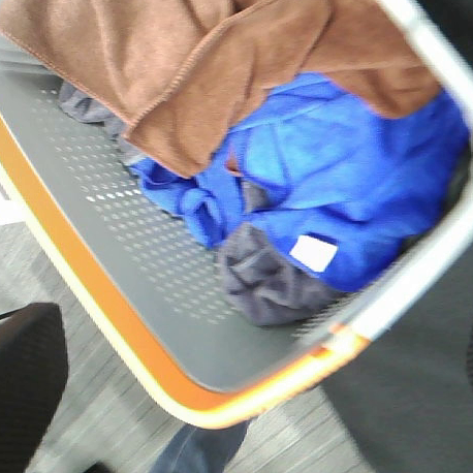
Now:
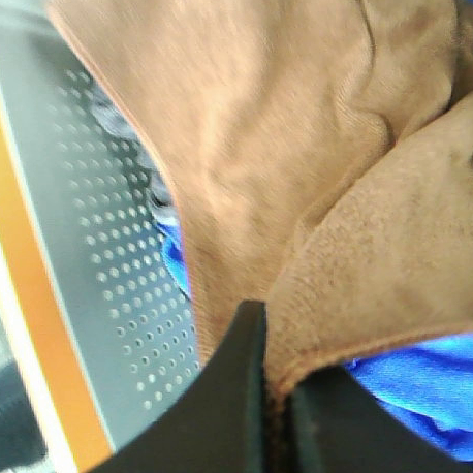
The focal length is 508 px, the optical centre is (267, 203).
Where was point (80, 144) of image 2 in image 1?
[59, 128]
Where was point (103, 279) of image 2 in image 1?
[93, 199]
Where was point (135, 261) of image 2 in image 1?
[118, 191]
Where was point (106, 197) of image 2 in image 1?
[86, 156]
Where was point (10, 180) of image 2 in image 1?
[12, 149]
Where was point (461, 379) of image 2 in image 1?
[343, 168]
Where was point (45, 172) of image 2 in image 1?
[36, 143]
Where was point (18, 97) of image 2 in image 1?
[7, 106]
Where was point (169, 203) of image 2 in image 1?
[131, 148]
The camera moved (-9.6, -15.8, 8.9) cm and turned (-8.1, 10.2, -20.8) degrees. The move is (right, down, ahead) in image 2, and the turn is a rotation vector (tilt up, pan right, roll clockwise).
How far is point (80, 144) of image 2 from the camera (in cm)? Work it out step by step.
In image 1: (59, 128)
Lens distortion: small
Corrected for the turn = (59, 128) rotated by (8.1, -10.2, 20.8) degrees = (-5, -54)
Disparity in y = -54 - 144 = -198 px
Pixels from centre = -54 - 203 = -257 px
Depth = (focal length * move down - pixels from centre * move ahead) / disparity = (508 * (-15.8) - (-257) * 8.9) / (-198) = (-8026.4 - (-2287.3)) / (-198) = -5739.1 / (-198) = 29.0 cm
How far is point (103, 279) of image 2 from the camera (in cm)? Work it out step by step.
In image 1: (93, 199)
Lens distortion: small
Corrected for the turn = (93, 199) rotated by (8.1, -10.2, 20.8) degrees = (9, 39)
Disparity in y = 39 - 279 = -240 px
Pixels from centre = 39 - 203 = -164 px
Depth = (focal length * move down - pixels from centre * move ahead) / disparity = (508 * (-15.8) - (-164) * 8.9) / (-240) = (-8026.4 - (-1459.6)) / (-240) = -6566.8 / (-240) = 27.4 cm
